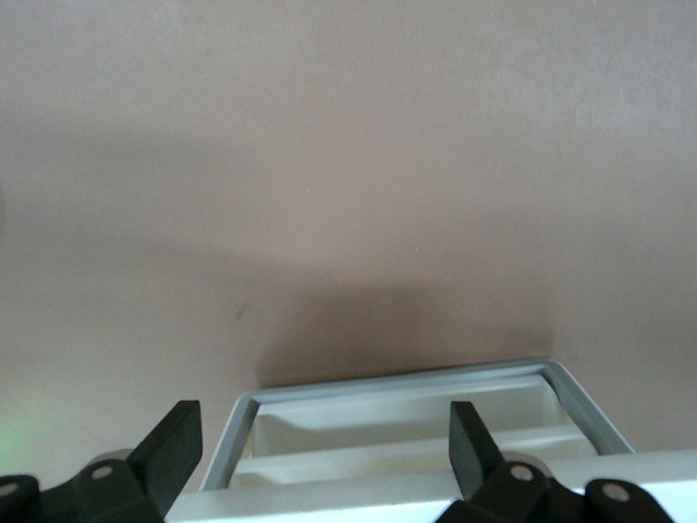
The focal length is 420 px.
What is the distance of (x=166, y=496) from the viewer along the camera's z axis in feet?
0.412

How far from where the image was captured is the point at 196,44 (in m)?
0.293

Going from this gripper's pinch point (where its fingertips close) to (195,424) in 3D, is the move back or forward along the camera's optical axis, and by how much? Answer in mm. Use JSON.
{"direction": "back", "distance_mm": 19}

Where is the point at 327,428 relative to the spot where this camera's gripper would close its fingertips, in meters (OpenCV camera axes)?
(-0.011, 0.081, 0.207)

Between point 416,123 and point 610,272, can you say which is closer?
point 416,123

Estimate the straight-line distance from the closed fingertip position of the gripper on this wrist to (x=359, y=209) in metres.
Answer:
0.197

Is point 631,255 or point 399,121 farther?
point 631,255

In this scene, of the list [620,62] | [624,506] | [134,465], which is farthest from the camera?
[620,62]

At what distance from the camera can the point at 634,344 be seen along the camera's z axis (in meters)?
0.363

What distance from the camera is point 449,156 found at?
12.35 inches

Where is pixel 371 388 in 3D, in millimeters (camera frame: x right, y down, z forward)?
(17, 107, 369)

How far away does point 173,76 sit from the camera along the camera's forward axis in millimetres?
301

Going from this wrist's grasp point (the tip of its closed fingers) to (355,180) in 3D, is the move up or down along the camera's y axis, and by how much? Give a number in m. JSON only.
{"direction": "up", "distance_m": 0.128}

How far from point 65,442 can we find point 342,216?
367mm

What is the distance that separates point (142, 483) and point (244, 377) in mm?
284

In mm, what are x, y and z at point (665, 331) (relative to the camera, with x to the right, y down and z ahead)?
(269, 56, 358)

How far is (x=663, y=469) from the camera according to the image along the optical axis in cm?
18.3

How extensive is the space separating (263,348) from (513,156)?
260mm

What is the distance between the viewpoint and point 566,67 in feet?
0.952

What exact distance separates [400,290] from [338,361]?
87 mm

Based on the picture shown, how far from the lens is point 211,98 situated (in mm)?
305

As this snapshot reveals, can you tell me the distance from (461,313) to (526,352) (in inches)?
2.81

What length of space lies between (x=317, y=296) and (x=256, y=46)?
0.194m

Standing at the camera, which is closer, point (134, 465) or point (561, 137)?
point (134, 465)

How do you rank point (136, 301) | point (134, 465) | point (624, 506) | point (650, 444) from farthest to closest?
point (650, 444)
point (136, 301)
point (134, 465)
point (624, 506)

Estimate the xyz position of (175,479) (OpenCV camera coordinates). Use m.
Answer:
(-0.054, 0.066, 0.129)

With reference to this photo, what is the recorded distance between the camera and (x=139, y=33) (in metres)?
0.292
